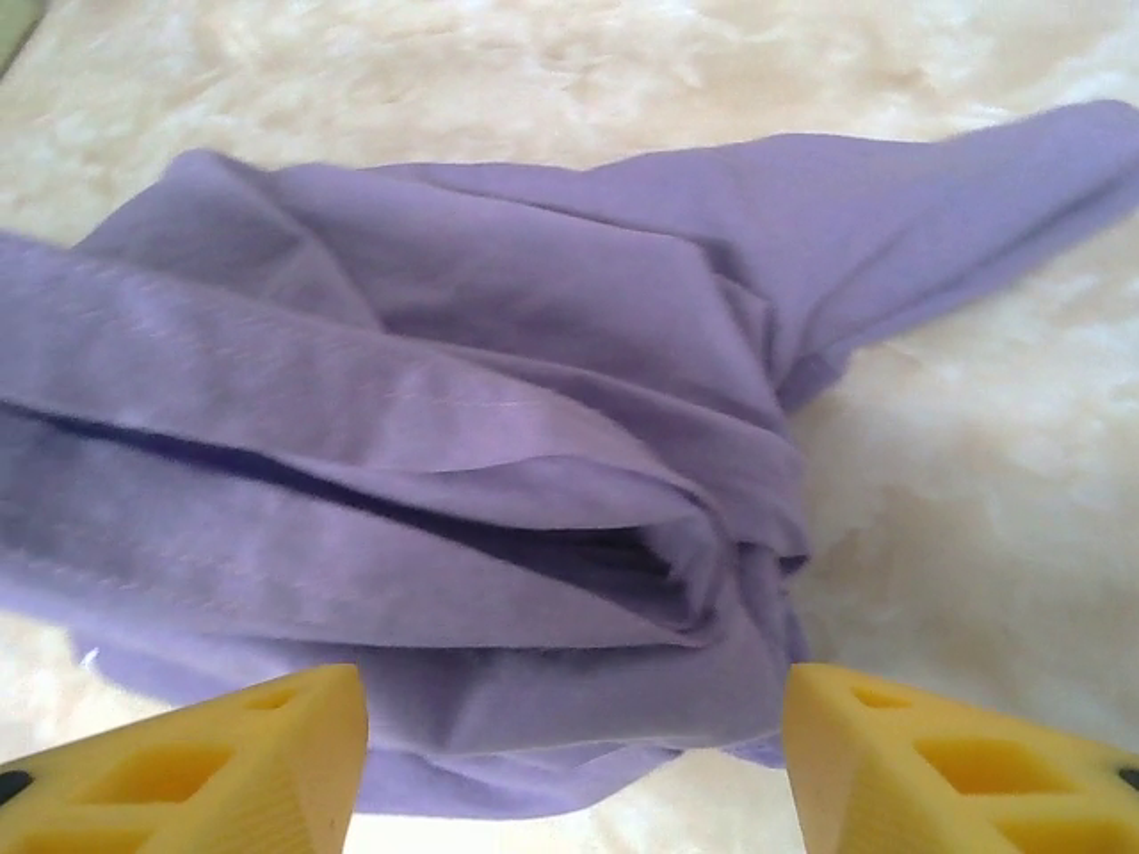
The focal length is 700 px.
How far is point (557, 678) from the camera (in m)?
0.144
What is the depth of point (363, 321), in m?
0.230
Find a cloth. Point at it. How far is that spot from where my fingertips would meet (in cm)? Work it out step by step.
Where the fingertips would meet: at (574, 699), depth ≈ 9.3 cm
Cloth: at (436, 427), depth ≈ 13.0 cm
Forward = object depth - fingertip depth = 13.0 - 9.3 = 3.7 cm
Right of the fingertips ≈ -2.5 cm
Down from the fingertips ≈ -3.7 cm
Distance = √(forward² + right² + down²) = √(3.7² + (-2.5)² + (-3.7)²) = 5.8 cm
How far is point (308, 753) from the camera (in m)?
0.075
